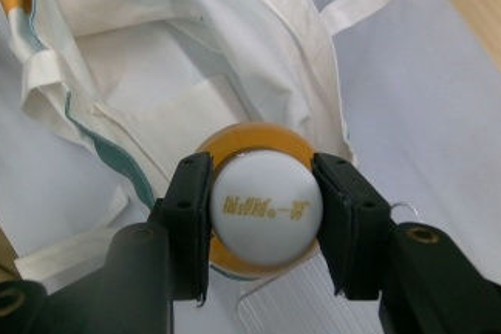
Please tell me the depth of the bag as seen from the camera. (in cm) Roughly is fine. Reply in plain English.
Judging by eye, the bag is 33 cm from the camera.
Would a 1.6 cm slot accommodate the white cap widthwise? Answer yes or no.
no
